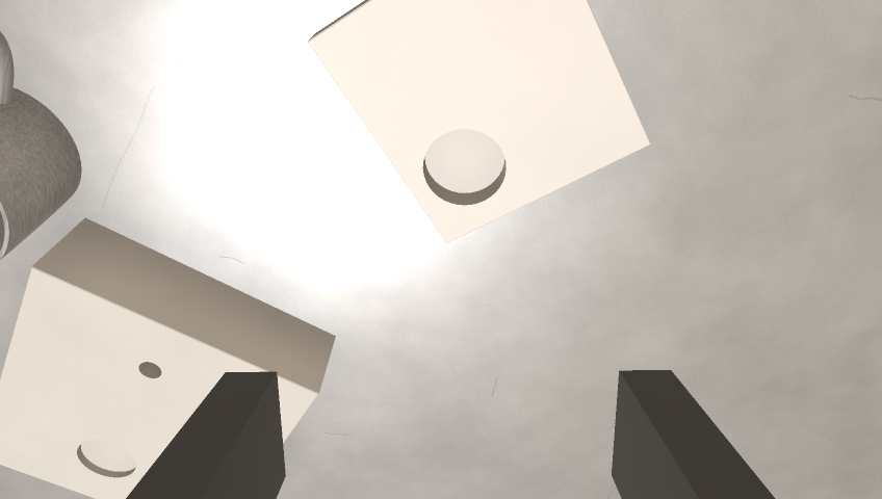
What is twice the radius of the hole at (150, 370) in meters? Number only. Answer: 0.012
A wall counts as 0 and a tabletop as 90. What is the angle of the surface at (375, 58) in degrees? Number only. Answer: 90
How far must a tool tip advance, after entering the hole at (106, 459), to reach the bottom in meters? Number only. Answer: 0.004
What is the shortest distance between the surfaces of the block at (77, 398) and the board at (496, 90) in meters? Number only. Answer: 0.100
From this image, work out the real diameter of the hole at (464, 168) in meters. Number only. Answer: 0.039
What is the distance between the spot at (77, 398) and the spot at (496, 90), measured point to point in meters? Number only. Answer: 0.276
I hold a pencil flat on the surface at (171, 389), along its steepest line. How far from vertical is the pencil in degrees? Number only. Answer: 90
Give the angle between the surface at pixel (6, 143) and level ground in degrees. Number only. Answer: 89
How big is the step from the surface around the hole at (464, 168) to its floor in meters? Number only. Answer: 0.013
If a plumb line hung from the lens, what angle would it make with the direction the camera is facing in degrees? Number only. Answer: 33
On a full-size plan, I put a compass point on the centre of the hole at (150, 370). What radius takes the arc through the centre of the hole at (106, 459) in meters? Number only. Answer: 0.087
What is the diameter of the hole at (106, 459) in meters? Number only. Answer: 0.034
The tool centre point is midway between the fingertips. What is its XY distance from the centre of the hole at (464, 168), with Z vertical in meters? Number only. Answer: 0.029
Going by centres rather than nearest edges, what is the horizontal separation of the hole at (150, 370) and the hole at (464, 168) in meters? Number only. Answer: 0.192
